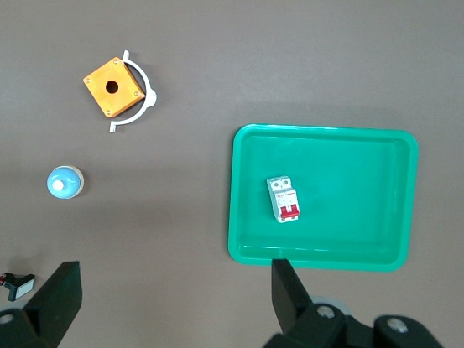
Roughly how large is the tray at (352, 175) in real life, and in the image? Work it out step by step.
Real size ≈ 33.3 cm
Opposite edges: (230, 192), (412, 202)
Size in the image = √((412 − 230)² + (202 − 192)²) = 182 px
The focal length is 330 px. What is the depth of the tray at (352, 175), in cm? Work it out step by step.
Depth = focal length × real size ÷ size in the image = 330 × 33.3 ÷ 182 = 60.4 cm
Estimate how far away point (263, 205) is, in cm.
61.9
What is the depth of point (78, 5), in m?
0.596
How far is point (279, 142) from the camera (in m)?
0.607
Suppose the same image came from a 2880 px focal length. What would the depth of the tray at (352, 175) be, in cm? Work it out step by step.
Depth = focal length × real size ÷ size in the image = 2880 × 33.3 ÷ 182 = 526.9 cm
